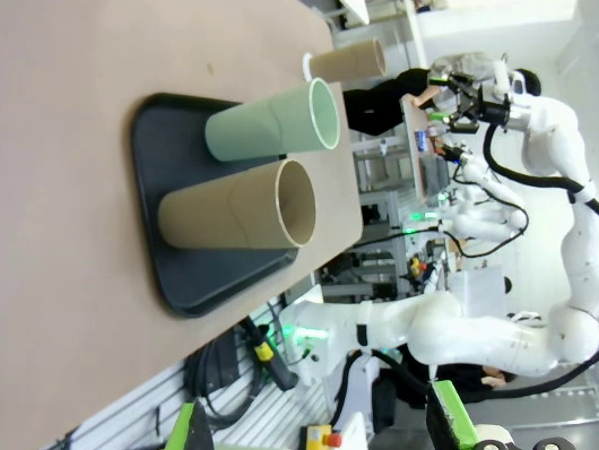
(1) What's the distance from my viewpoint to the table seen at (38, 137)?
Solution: Somewhere near 12.1 inches.
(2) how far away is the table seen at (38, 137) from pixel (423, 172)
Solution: The distance is about 82.5 inches.
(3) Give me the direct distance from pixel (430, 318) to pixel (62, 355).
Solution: Straight line: 27.9 inches.
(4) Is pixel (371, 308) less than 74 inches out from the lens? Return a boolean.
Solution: true
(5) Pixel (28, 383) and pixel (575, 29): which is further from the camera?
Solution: I think pixel (575, 29).
